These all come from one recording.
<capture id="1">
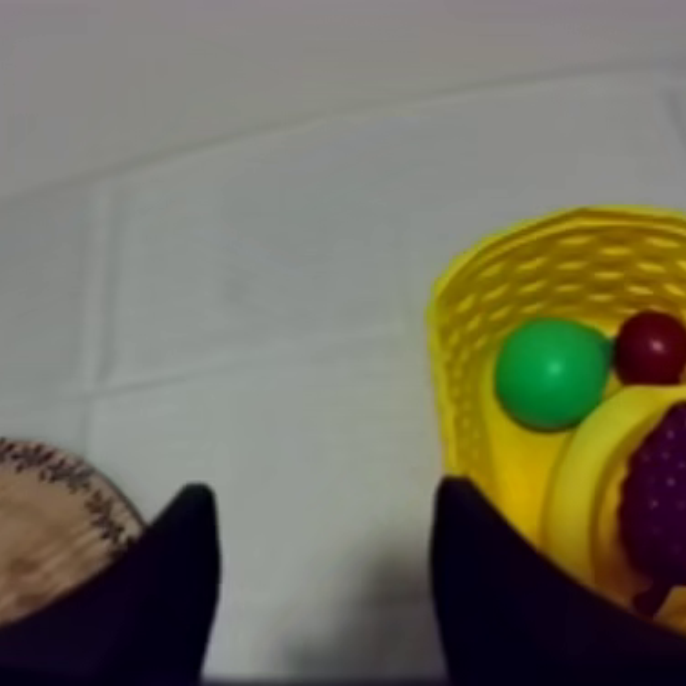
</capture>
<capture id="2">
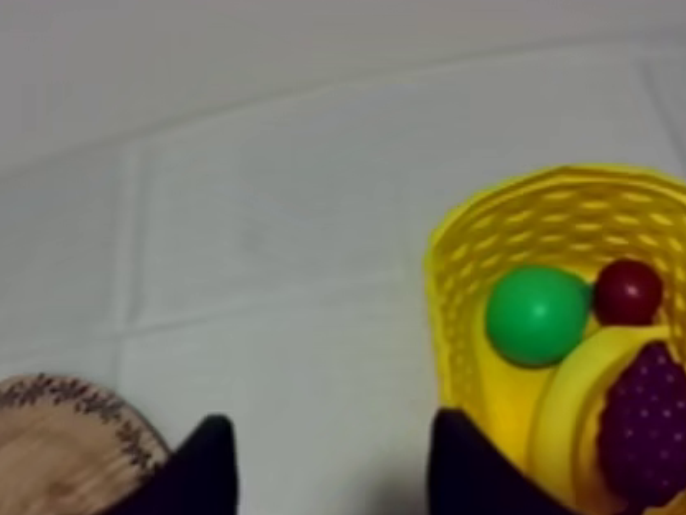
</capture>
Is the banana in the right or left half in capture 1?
Right.
